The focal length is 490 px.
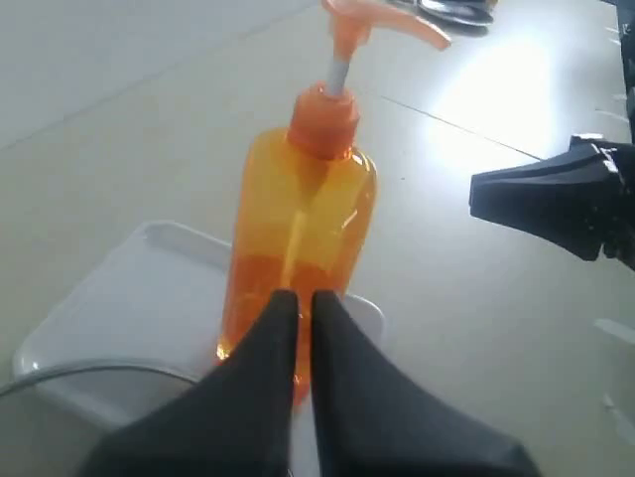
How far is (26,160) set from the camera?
1.749ft

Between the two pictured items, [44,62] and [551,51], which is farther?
[551,51]

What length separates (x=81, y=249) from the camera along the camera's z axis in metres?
0.456

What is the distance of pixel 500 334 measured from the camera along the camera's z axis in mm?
472

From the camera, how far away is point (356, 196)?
10.31 inches

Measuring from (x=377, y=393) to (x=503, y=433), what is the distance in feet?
1.252

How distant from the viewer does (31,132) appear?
0.561 metres

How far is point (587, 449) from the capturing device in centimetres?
39.7

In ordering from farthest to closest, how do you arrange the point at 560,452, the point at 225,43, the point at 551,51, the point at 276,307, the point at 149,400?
the point at 551,51 > the point at 225,43 > the point at 560,452 > the point at 149,400 > the point at 276,307

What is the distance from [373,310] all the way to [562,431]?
18.1 cm

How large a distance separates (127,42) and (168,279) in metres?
0.353

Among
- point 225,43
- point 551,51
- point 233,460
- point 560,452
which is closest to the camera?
point 233,460

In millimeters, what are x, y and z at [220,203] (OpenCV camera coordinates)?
(-104, -14, 539)

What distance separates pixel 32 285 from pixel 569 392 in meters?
0.474

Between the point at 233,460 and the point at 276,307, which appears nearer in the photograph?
the point at 233,460

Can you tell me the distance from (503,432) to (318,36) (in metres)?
0.779

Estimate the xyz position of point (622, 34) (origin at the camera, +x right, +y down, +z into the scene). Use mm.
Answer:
(853, -504, 1370)

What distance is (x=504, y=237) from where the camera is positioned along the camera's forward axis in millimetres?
587

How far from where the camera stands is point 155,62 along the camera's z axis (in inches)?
27.40

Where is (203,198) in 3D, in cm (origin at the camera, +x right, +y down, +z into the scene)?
(-12.3, -2.0, 54.0)

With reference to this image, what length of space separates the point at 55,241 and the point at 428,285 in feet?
1.192

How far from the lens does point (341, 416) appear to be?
0.066 m

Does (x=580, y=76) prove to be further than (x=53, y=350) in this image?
Yes
